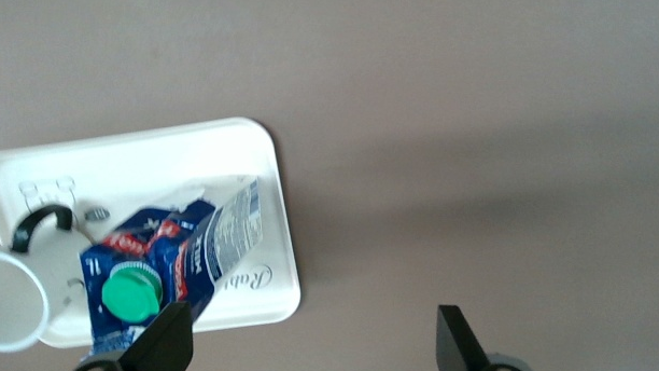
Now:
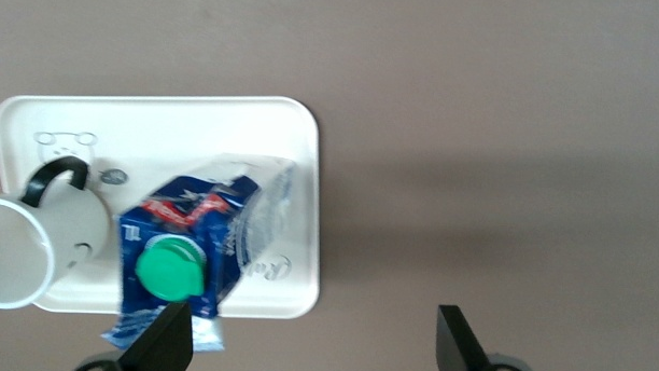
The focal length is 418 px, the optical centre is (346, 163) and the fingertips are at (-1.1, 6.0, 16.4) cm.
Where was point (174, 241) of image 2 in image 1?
[131, 269]
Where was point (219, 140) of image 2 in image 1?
[185, 167]
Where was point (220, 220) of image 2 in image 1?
[170, 244]
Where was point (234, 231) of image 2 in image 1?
[199, 250]
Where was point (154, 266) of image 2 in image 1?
[115, 294]
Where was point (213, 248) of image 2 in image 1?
[167, 270]
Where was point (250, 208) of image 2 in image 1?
[213, 227]
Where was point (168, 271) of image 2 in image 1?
[128, 296]
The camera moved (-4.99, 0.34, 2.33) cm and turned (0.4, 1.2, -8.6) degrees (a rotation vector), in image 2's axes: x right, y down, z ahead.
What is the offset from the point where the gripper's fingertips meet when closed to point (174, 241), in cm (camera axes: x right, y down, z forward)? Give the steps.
Match in image 1: (131, 269)
Lens distortion: small
Without the rotation = (131, 269) rotated by (-0.4, -1.2, 8.6) degrees = (106, 239)
Disparity in x = 106 - 174 = -68 px
Pixels from centre = 106 - 346 = -240 px
Depth = (focal length * move right - pixels from centre * move ahead) / disparity = (418 * (-4.99) - (-240) * 2.33) / (-68) = (-2085.82 - (-559.2)) / (-68) = -1526.62 / (-68) = 22.5 cm
Right of the camera = (x - centre x) * depth / focal length = (174 - 346) * 22.5 / 418 = -9.3 cm
Down from the camera = (y - centre y) * depth / focal length = (241 - 163) * 22.5 / 418 = 4.2 cm
From the fingertips = (right, down, depth) - fingertips = (-9.3, 4.2, 22.5) - (-1.1, 6.0, 16.4) = (-8.2, -1.8, 6.1) cm
Between the fingers? no
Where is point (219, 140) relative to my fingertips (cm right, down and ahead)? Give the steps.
Match in image 1: (185, 167)
Lens distortion: small
Without the rotation = (185, 167) rotated by (-0.4, -1.2, 8.6) degrees = (176, 145)
Disparity in x = 176 - 219 = -43 px
Pixels from centre = 176 - 346 = -170 px
Depth = (focal length * move right - pixels from centre * move ahead) / disparity = (418 * (-4.99) - (-170) * 2.33) / (-43) = (-2085.82 - (-396.1)) / (-43) = -1689.72 / (-43) = 39.3 cm
Right of the camera = (x - centre x) * depth / focal length = (219 - 346) * 39.3 / 418 = -11.9 cm
Down from the camera = (y - centre y) * depth / focal length = (140 - 163) * 39.3 / 418 = -2.2 cm
From the fingertips = (right, down, depth) - fingertips = (-11.9, -2.2, 39.3) - (-1.1, 6.0, 16.4) = (-10.8, -8.2, 22.9) cm
Between the fingers? no
